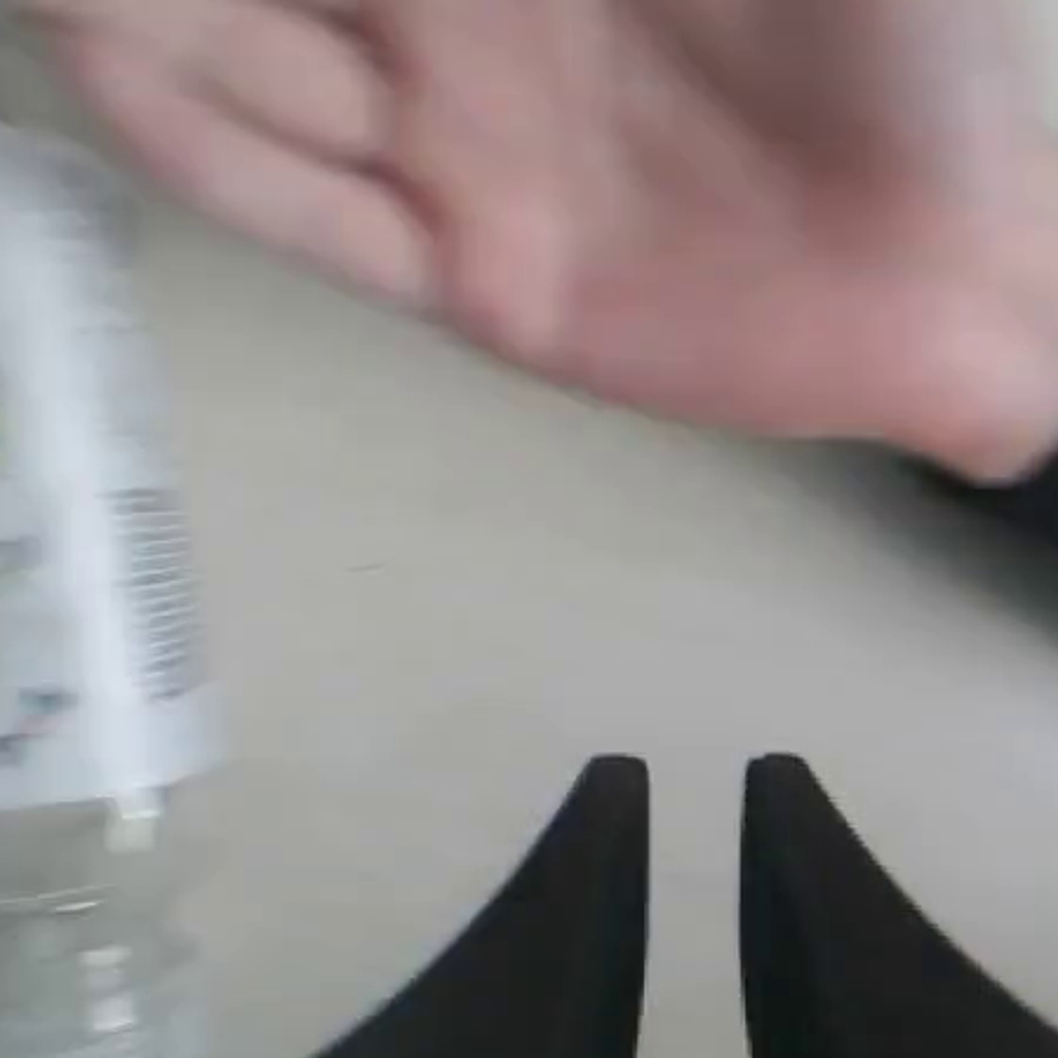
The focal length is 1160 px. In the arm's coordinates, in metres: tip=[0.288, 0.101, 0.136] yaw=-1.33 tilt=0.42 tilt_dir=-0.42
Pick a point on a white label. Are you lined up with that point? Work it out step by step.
White label: pixel (50, 612)
Going straight down, the gripper lands at: (509, 638)
Gap right in the image: about -0.096 m
Gap up in the image: about 0.007 m
Image right, in the arm's axes = (cos(yaw), sin(yaw)) = (cos(-1.33), sin(-1.33)) = (0.238, -0.971)
Image up, in the arm's axes = (-sin(yaw), cos(yaw)) = (0.971, 0.238)
Move = gap right * image right + gap up * image up = -0.096 * (0.238, -0.971) + 0.007 * (0.971, 0.238) = (-0.016, 0.095) m
New position = tip + move = (0.288, 0.101) + (-0.016, 0.095) = (0.272, 0.196) m
Length of the move = sqrt((-0.016)^2 + 0.095^2) = 0.096 m
Lined up (within 0.02 m)? 0.096 >= 0.02, so no
